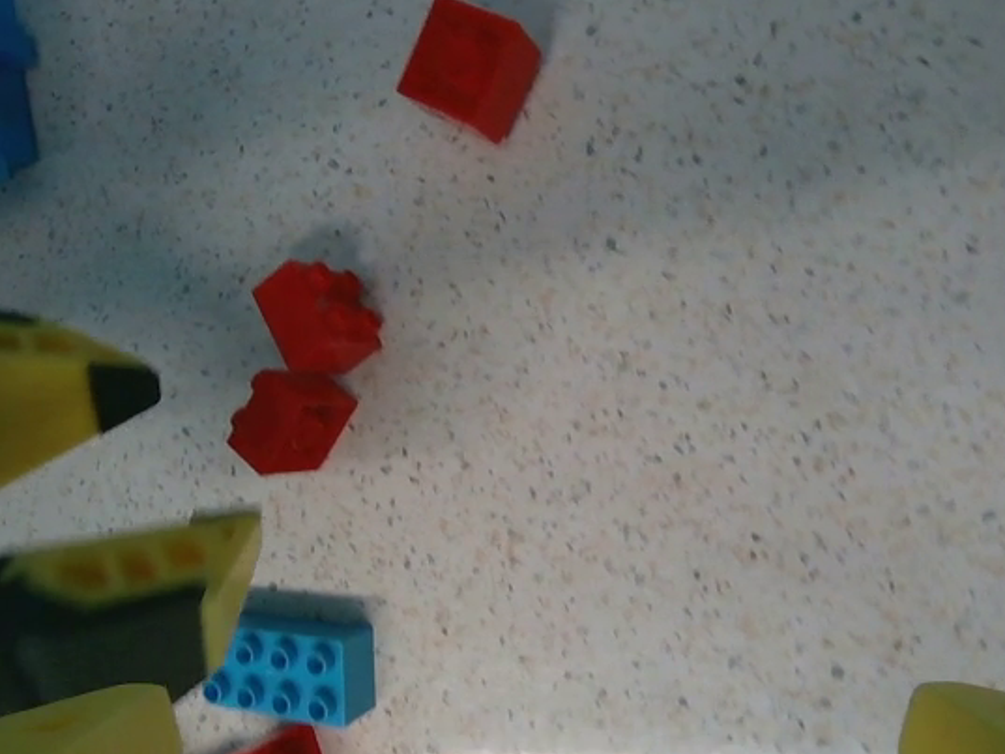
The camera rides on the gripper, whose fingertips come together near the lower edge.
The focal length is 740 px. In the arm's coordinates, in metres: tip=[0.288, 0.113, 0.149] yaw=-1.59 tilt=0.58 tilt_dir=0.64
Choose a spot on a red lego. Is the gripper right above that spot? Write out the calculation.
Red lego: at (472, 68)
Going straight down, the gripper lands at: (708, 558)
Offset right in the picture: about -0.065 m
Offset up in the picture: about 0.149 m
Picture right, in the arm's axes = (cos(yaw), sin(yaw)) = (cos(-1.59), sin(-1.59)) = (-0.019, -1.000)
Picture up, in the arm's axes = (-sin(yaw), cos(yaw)) = (1.000, -0.019)
Move = offset right * picture right + offset up * picture up = -0.065 * (-0.019, -1.000) + 0.149 * (1.000, -0.019) = (0.150, 0.062) m
Target = tip + move = (0.288, 0.113) + (0.150, 0.062) = (0.438, 0.175) m
Length of the move = sqrt(0.150^2 + 0.062^2) = 0.162 m
Lined up (within 0.02 m)? 0.162 >= 0.02, so no
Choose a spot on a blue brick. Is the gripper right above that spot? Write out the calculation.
Blue brick: at (296, 670)
Going straight down, the gripper lands at: (708, 558)
Offset right in the picture: about -0.140 m
Offset up in the picture: about -0.045 m
Picture right, in the arm's axes = (cos(yaw), sin(yaw)) = (cos(-1.59), sin(-1.59)) = (-0.019, -1.000)
Picture up, in the arm's axes = (-sin(yaw), cos(yaw)) = (1.000, -0.019)
Move = offset right * picture right + offset up * picture up = -0.140 * (-0.019, -1.000) + (-0.045) * (1.000, -0.019) = (-0.042, 0.141) m
Target = tip + move = (0.288, 0.113) + (-0.042, 0.141) = (0.246, 0.254) m
Length of the move = sqrt((-0.042)^2 + 0.141^2) = 0.147 m
Lined up (within 0.02 m)? 0.147 >= 0.02, so no
